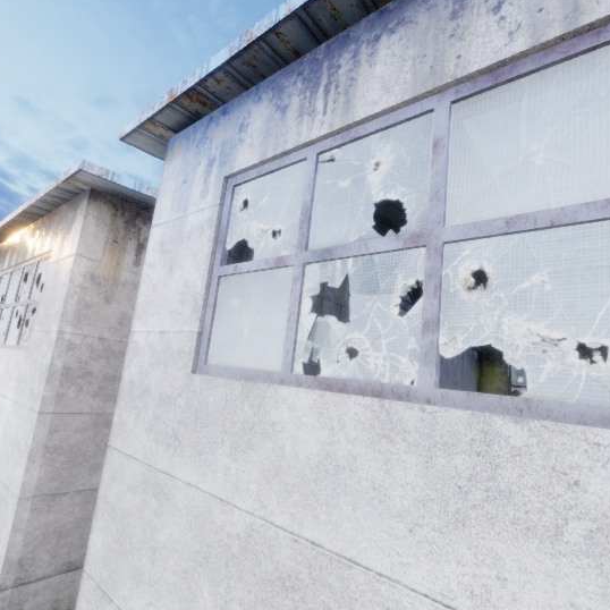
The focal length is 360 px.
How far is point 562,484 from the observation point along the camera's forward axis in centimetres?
163

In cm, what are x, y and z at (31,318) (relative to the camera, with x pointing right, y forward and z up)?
(-1476, 1888, -73)

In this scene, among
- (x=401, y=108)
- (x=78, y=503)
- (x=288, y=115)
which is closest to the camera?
(x=401, y=108)

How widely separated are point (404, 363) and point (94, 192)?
8555mm

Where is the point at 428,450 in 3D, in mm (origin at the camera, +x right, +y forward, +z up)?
(675, 2004, -809)

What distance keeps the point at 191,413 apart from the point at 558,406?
2.81 meters

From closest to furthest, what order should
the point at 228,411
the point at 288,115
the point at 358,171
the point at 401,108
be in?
the point at 401,108 → the point at 228,411 → the point at 288,115 → the point at 358,171

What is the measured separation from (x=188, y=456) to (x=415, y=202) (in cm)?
563

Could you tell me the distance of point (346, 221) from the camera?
7.77 metres

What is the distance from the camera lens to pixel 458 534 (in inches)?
71.5

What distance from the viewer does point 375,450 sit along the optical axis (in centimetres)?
218

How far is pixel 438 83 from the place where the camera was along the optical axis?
256 cm

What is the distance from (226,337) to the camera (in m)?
5.35

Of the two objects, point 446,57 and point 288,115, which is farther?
point 288,115

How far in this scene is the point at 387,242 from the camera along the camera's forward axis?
8.40 ft

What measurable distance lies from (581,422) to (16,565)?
7719 mm

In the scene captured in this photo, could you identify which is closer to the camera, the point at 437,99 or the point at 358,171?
the point at 437,99

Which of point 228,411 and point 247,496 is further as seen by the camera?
point 228,411

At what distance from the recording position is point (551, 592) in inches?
61.5

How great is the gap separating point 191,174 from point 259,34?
5.39 feet

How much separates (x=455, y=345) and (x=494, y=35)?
1313 centimetres

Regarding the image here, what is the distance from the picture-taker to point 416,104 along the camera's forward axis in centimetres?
269

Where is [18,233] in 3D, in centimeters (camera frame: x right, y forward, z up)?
(-764, 943, 190)
